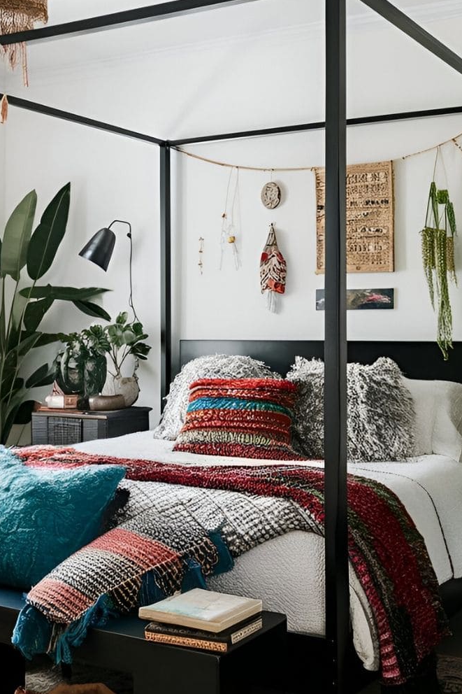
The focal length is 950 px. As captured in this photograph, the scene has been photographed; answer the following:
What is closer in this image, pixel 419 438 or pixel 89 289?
pixel 419 438

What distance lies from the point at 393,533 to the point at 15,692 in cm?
121

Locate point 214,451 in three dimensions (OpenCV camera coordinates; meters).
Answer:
(-0.07, 0.43, 3.95)

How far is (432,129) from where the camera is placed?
179 inches

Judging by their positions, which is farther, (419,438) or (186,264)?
(186,264)

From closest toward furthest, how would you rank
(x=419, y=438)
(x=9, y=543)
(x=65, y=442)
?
(x=9, y=543), (x=419, y=438), (x=65, y=442)

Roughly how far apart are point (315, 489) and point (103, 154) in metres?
3.25

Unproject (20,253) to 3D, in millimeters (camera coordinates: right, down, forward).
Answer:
(-1175, -521, 5290)

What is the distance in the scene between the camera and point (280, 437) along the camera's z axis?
3932mm

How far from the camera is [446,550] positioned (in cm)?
332

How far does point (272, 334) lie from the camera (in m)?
4.99

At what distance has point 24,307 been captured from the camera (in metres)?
5.31

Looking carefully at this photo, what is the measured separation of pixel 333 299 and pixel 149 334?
9.61 ft

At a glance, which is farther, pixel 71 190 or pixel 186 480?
pixel 71 190

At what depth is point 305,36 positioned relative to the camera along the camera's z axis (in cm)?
487

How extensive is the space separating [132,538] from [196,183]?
9.75ft

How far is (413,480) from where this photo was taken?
3376mm

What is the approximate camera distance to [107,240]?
5.15 meters

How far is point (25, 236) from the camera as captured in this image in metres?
5.28

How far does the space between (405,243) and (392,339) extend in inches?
18.5

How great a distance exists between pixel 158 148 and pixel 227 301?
98cm

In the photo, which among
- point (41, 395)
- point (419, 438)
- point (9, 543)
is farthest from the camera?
point (41, 395)

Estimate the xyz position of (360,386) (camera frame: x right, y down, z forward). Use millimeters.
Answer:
(539, 165, 3994)
